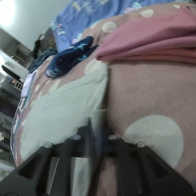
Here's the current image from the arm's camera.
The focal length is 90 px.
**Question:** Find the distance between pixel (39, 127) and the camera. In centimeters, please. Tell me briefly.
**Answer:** Pixel (39, 127) has a depth from the camera of 21.8 centimeters.

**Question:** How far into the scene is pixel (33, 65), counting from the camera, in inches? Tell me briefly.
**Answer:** Seen from the camera, pixel (33, 65) lies at a depth of 38.7 inches.

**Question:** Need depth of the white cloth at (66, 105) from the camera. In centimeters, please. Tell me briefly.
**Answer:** The white cloth at (66, 105) has a depth from the camera of 17.5 centimeters.

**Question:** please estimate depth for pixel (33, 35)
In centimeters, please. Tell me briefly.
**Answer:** The estimated depth of pixel (33, 35) from the camera is 101.3 centimeters.

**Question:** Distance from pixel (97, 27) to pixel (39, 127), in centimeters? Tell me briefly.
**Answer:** The distance from pixel (39, 127) to pixel (97, 27) is 51.2 centimeters.

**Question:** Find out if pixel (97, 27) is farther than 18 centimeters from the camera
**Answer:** Yep.

